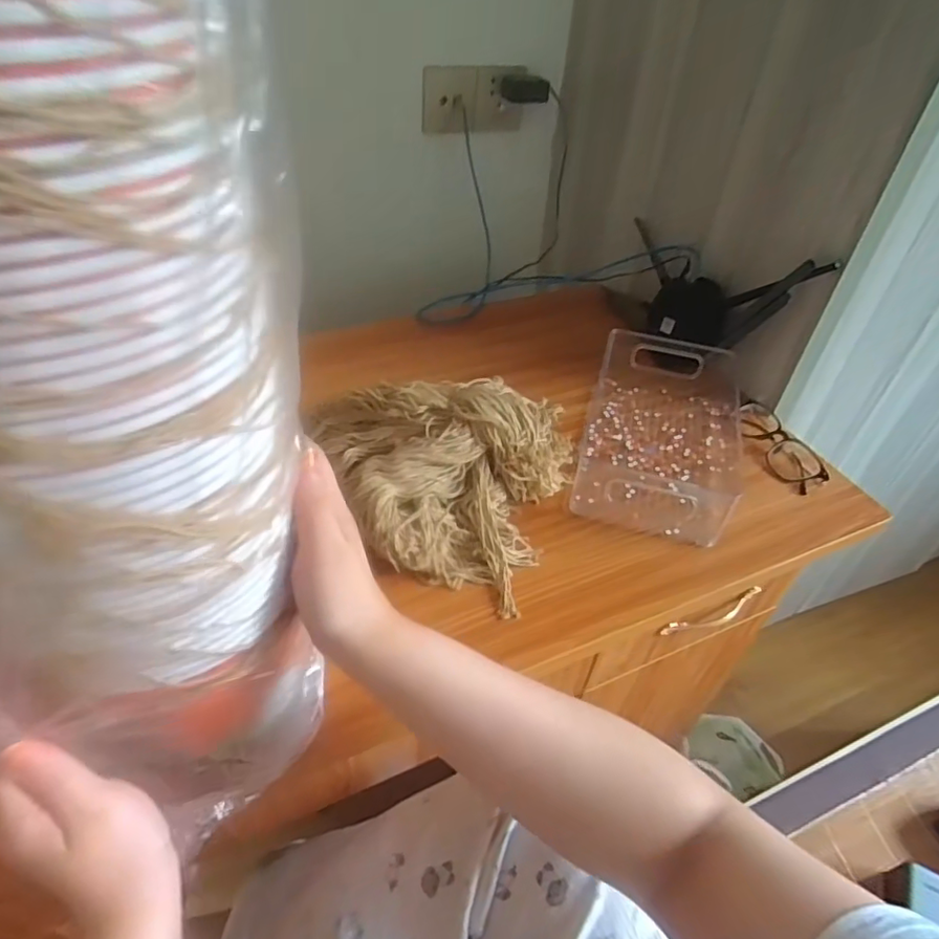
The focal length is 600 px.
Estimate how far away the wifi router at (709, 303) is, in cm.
79.5
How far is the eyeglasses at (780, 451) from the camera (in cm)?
71.7
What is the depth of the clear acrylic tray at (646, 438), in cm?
68.3
